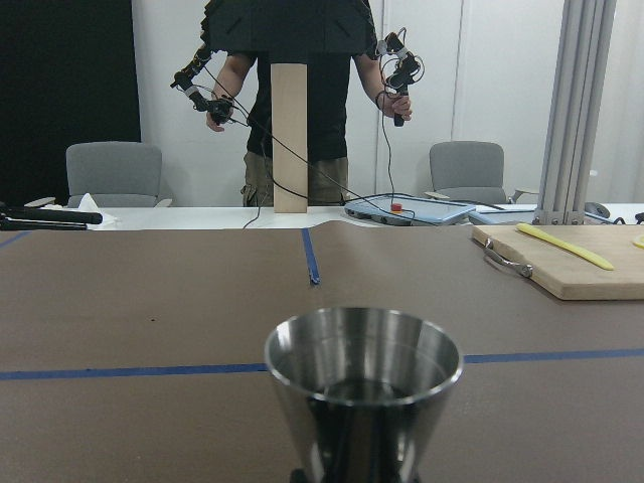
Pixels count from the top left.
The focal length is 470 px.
(1) What's the distance to the point at <327, 28> from the camera position?
[a] 214 cm [b] 37 cm [c] 67 cm [d] 119 cm
Solution: d
(2) depth from camera for the jigger at pixel <362, 386>
[a] 20 cm [b] 55 cm [c] 33 cm
Solution: a
(3) distance from camera to the point at <179, 257>?
[a] 57 cm [b] 116 cm [c] 28 cm
Solution: a
(4) Could you figure out which of the point at <75, 164> and the point at <581, 279> is farther away?
[a] the point at <75, 164> [b] the point at <581, 279>
Solution: a
(5) How far back from the lens is the point at <288, 183>?
[a] 60 cm [b] 129 cm [c] 280 cm
Solution: b
(6) Compute the norm of the vector from the point at <327, 28> to the point at <394, 337>.
[a] 753 cm [b] 115 cm [c] 403 cm [d] 216 cm
Solution: b
